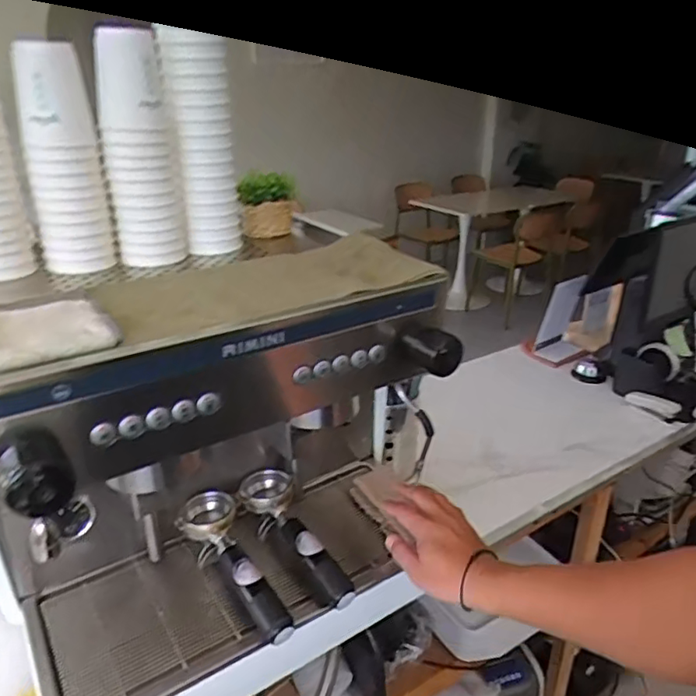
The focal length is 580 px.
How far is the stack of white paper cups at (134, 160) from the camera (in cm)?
75.3
